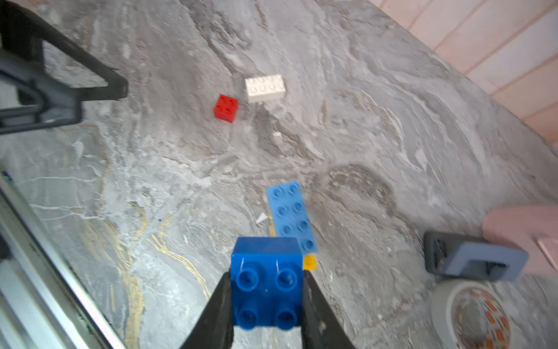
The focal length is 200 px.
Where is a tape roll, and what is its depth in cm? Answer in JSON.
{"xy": [469, 314], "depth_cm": 26.6}
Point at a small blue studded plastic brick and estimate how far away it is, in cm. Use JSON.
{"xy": [291, 222], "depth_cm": 19.1}
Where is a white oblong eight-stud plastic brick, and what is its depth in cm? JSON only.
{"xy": [264, 87], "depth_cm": 33.1}
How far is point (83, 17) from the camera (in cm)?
37.1
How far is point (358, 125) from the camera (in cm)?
35.2
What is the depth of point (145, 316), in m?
0.25
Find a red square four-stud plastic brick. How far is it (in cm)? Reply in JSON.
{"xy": [225, 108], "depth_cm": 31.7}
